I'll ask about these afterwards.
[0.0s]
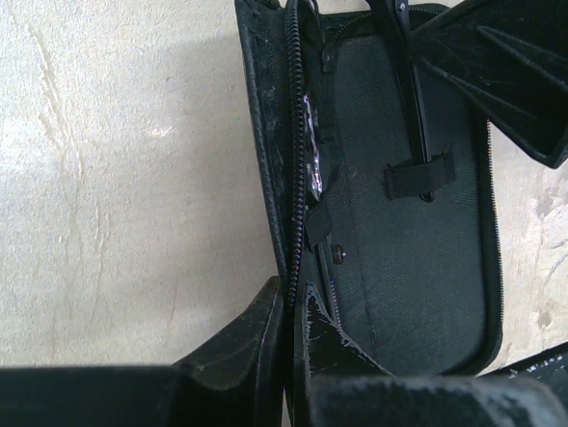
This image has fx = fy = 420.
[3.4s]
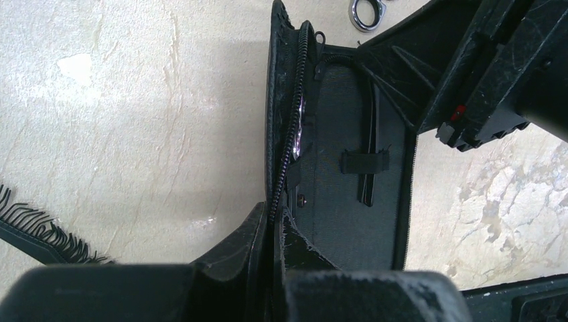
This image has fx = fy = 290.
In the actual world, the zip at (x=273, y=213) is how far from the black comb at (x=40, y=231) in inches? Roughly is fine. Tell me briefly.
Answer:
Straight line: 6 inches.
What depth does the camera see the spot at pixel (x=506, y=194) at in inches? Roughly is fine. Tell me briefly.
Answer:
Its depth is about 12 inches.
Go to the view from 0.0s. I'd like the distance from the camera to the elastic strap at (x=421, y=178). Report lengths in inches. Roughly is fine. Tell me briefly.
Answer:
8 inches from the camera.
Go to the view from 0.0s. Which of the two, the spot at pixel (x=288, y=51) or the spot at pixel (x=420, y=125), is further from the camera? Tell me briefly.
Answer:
The spot at pixel (x=420, y=125) is more distant.
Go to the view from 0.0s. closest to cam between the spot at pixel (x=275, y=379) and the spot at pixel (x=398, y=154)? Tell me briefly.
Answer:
It looks like the spot at pixel (x=275, y=379) is nearer.
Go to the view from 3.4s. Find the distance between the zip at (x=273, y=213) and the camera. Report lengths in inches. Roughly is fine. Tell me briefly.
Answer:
5 inches from the camera.
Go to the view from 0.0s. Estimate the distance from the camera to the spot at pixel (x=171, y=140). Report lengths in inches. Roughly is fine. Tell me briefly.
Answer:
Maybe 7 inches.
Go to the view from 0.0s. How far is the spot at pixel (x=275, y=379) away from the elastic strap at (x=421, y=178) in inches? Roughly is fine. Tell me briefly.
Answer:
6 inches or so.
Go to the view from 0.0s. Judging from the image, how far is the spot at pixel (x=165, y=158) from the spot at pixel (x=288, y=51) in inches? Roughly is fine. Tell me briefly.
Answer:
I'd say 3 inches.
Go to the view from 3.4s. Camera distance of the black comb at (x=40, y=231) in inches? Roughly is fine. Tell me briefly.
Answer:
6 inches, roughly.
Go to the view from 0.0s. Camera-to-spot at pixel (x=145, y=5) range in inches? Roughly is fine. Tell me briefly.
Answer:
It's roughly 7 inches from the lens.
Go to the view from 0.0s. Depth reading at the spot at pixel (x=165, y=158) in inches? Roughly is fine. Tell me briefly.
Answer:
The depth is 7 inches.
